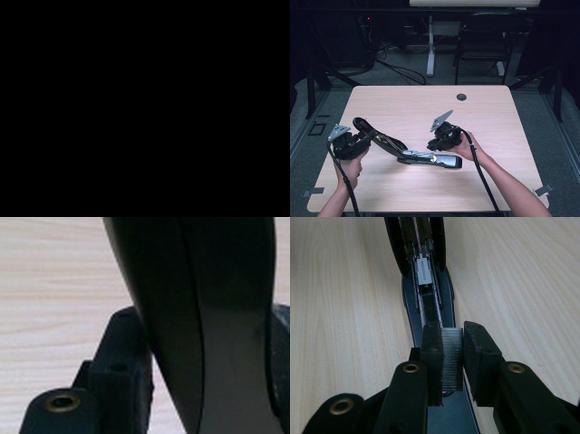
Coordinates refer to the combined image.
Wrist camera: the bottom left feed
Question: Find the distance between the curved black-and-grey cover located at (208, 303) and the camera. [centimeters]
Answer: 8.1 cm

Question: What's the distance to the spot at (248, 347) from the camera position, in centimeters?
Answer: 8.7 cm

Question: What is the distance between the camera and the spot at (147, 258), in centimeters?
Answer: 7.9 cm

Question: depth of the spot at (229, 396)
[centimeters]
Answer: 9.3 cm

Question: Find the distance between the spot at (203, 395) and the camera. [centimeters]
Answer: 9.4 cm

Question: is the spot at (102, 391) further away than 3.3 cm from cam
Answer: yes

